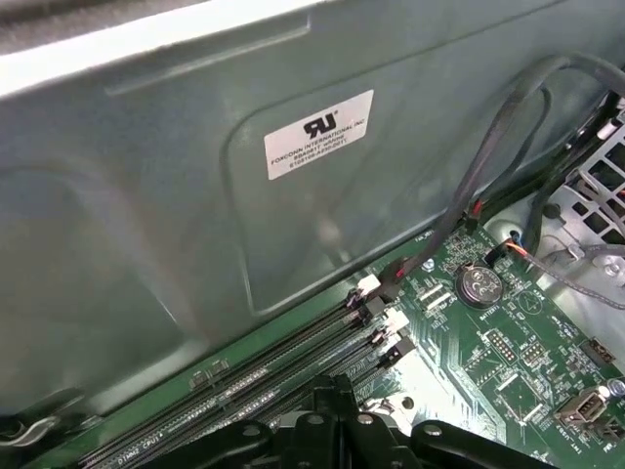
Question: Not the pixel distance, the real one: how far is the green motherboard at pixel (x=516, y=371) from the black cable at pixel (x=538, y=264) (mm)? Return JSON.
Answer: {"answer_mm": 52}

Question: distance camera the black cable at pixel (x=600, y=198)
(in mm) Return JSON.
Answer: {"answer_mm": 217}

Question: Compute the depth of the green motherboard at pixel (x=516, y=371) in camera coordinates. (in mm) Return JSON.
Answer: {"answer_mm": 178}

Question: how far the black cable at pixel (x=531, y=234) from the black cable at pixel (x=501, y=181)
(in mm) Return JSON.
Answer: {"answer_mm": 37}

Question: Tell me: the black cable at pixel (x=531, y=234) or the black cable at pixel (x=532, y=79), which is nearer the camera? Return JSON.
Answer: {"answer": "black cable at pixel (x=532, y=79)"}

